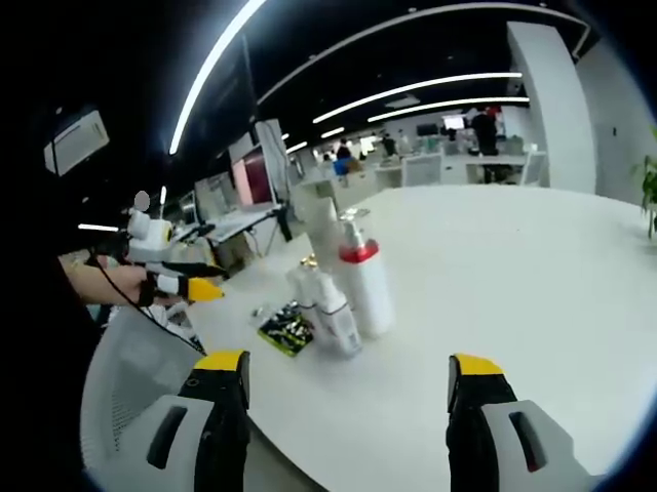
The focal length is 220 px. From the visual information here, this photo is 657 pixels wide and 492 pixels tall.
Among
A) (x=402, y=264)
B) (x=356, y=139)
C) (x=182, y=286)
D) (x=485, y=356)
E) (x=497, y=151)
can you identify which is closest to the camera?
(x=485, y=356)

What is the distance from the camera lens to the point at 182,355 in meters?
0.249

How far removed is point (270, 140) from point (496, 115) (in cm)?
531.0

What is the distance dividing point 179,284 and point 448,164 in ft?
8.131

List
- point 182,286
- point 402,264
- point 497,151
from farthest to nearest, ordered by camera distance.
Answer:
point 497,151 > point 402,264 > point 182,286

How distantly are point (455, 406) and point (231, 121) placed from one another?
0.844m

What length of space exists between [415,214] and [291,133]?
5.132m

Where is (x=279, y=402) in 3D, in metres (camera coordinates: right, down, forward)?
(-0.072, 0.176, 0.205)

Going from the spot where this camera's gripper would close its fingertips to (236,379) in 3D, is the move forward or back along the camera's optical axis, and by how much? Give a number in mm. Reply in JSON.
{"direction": "back", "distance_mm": 55}

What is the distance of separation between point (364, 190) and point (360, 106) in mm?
3027

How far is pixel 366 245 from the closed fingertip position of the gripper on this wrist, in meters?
0.120

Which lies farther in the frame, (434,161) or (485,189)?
(434,161)

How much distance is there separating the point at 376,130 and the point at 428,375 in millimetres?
5352

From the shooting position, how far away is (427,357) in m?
0.216

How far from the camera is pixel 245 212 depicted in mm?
843

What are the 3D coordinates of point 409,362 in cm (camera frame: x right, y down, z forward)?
(7.9, 12.5, 21.9)

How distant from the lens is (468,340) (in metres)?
0.215

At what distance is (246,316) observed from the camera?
395 mm

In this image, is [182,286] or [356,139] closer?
[182,286]

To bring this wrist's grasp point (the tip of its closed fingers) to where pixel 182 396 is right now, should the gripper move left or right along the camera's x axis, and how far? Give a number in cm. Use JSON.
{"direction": "left", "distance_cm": 7.1}

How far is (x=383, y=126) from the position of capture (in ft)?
14.569

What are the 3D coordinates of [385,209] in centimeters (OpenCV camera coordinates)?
(17.4, -17.2, 81.8)

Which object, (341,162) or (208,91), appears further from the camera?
(341,162)

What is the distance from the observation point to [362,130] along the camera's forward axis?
4.551 m

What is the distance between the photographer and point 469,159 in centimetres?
214.5

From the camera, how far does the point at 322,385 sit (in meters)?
0.218

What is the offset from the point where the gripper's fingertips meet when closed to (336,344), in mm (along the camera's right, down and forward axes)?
(-17, 52, 112)
